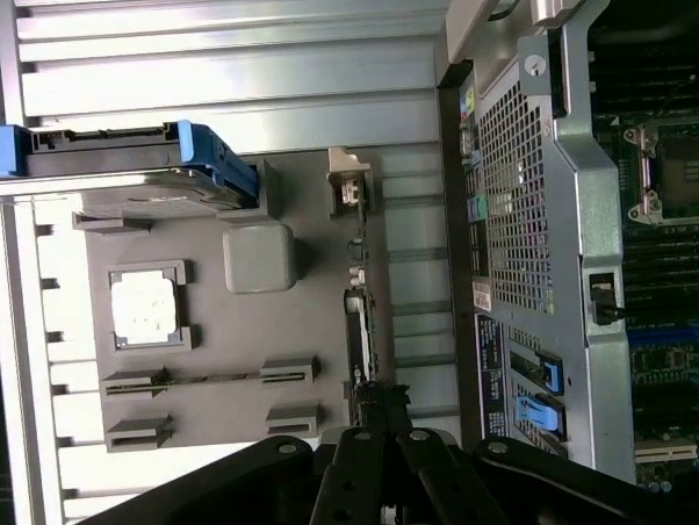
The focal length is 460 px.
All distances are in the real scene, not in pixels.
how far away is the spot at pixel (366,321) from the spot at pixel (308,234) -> 101 mm
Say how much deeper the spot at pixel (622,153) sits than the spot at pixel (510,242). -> 72 mm
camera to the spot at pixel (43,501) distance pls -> 342 mm
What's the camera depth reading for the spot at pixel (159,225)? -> 332 mm
